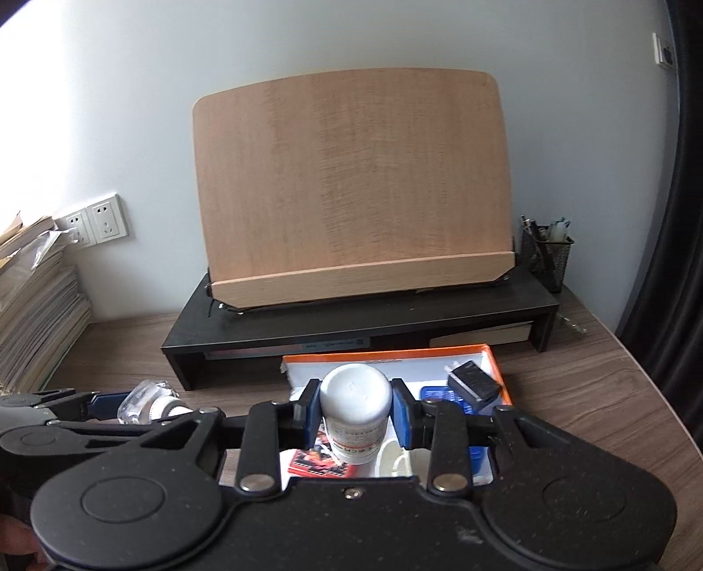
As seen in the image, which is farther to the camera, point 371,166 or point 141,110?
point 141,110

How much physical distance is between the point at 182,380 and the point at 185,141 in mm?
356

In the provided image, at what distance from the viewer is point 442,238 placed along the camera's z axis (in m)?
0.387

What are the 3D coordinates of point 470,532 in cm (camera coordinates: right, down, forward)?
(2.0, 4.0, 4.0)

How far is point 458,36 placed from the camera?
0.375m

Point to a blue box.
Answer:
(434, 394)

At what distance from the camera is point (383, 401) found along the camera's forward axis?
0.116 m

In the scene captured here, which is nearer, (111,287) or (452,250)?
(452,250)

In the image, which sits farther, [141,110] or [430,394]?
[141,110]

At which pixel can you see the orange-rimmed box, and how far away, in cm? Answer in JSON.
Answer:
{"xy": [396, 354], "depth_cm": 34.9}

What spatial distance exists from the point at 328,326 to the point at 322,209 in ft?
0.443

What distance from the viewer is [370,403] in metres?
0.116

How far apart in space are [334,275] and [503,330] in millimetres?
226

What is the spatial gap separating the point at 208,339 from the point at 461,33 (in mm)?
557

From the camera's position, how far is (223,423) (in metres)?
0.084

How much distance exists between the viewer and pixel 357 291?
0.387 meters

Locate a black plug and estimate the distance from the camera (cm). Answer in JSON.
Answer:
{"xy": [474, 378], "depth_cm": 29.0}

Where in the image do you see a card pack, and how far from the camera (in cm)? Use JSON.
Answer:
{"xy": [319, 463], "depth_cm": 26.5}

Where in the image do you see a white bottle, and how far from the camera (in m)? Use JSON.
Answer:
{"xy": [355, 407], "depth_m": 0.116}

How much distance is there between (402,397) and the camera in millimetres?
109

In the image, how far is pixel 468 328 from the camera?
15.05 inches

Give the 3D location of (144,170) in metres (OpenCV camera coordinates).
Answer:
(-0.345, -0.197, 0.449)
